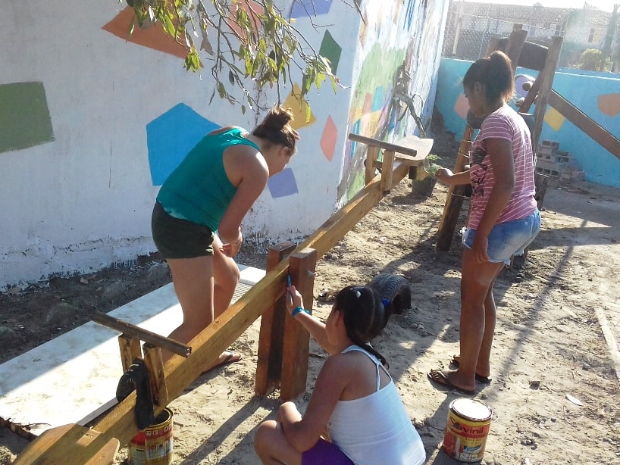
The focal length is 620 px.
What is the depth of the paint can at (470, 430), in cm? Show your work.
Opposite edges: (472, 399), (460, 461)
True span ≈ 30.7 cm
Span in the image = √((472 - 460)² + (461 - 399)²) = 63 px
Distance from the camera = focal length × true span / span in the image = 620 × 30.7 / 63 = 302.1 cm
